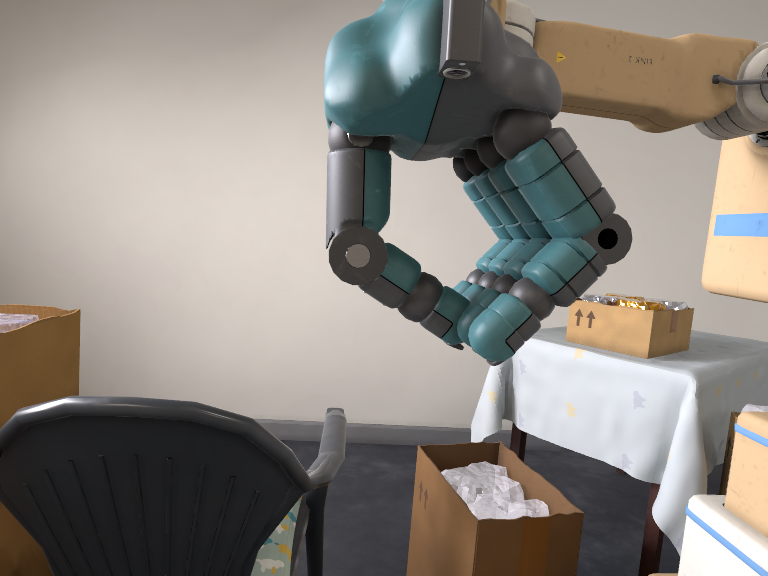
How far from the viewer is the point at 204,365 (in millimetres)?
2431

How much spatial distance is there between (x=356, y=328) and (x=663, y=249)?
1.66 meters

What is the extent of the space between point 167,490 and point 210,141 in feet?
6.55

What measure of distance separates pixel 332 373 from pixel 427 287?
2283 mm

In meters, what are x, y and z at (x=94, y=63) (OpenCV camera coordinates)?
(-1.331, -1.032, 2.250)

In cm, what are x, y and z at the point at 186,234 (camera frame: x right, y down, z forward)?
(-95.3, -25.8, 236.1)

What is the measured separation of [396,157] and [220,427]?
6.470 feet

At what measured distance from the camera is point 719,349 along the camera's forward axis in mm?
1764

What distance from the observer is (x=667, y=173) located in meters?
2.53

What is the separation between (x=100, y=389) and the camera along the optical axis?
240.1cm

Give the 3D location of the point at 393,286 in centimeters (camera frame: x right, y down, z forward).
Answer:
(0.5, -0.1, 26.2)

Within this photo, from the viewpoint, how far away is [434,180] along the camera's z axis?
7.987 ft

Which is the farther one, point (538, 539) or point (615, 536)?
point (615, 536)

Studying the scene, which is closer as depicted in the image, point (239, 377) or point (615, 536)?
point (615, 536)

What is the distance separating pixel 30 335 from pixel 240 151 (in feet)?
5.40

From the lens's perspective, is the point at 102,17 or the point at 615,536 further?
the point at 102,17

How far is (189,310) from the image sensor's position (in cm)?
239.8

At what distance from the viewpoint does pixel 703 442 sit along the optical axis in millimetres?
1277

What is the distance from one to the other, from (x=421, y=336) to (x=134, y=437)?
1.95 m

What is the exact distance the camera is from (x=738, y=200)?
73.2cm

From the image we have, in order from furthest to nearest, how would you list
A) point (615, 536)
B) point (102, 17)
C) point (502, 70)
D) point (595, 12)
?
point (595, 12), point (102, 17), point (615, 536), point (502, 70)

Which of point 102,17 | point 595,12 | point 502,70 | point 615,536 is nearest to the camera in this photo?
point 502,70

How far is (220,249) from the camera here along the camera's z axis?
2.38m
